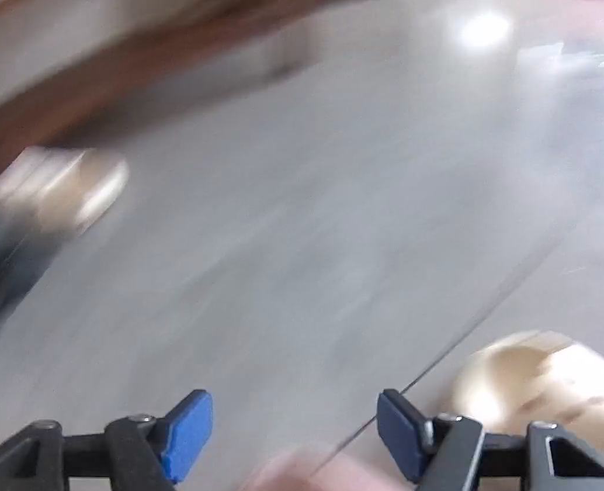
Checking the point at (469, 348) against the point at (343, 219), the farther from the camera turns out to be the point at (343, 219).
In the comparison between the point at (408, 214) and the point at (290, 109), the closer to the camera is the point at (408, 214).
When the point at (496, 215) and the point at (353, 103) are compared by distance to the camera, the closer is the point at (496, 215).
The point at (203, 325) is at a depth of 14 inches.
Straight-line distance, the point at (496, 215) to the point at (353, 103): 12 inches.
